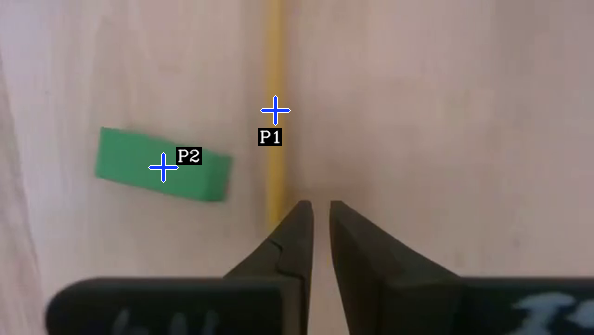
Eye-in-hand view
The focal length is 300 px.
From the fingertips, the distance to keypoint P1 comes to forty-four millimetres.
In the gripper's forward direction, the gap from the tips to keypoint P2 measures eleven millimetres.
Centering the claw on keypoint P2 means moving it sixty-one millimetres to the left and fifteen millimetres up.
